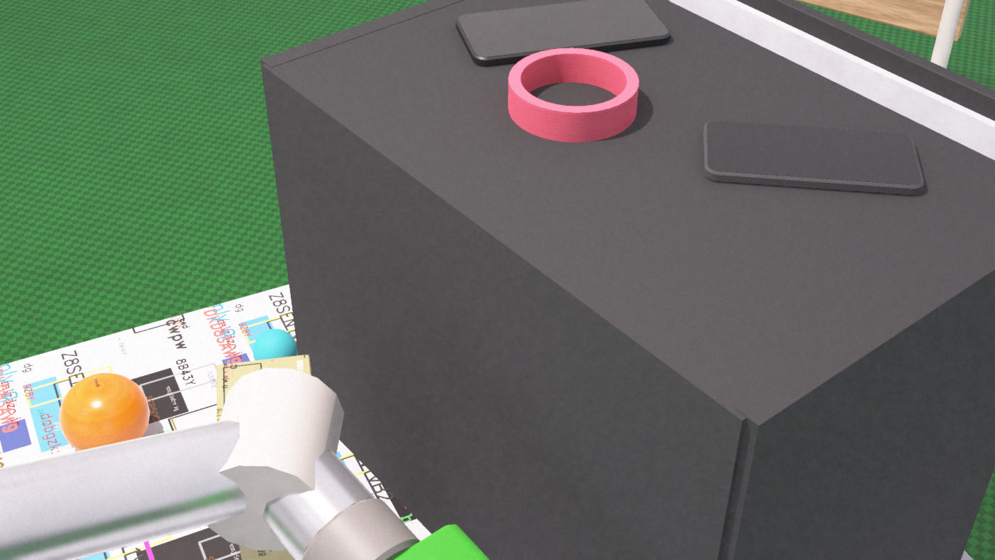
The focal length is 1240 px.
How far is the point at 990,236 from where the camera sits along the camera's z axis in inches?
30.77

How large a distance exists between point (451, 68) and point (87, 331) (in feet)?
5.144

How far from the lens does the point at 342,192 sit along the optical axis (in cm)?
92.7

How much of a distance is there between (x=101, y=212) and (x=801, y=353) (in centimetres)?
217.1

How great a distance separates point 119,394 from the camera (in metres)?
1.089

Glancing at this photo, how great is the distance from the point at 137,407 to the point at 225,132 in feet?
6.062

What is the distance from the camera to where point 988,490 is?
2015 millimetres

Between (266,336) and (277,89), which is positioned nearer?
(277,89)

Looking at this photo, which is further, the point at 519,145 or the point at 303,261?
the point at 303,261

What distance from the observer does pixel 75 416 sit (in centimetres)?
107.7

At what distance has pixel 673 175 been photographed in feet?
2.734

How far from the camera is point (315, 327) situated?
42.34 inches

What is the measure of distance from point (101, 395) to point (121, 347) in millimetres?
161

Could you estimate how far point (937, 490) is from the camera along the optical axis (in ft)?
2.938

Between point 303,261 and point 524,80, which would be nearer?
point 524,80

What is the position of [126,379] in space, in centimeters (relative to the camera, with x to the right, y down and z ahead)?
(-33.1, 8.9, 111.2)

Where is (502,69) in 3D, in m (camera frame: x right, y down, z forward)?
(0.004, -0.160, 0.947)

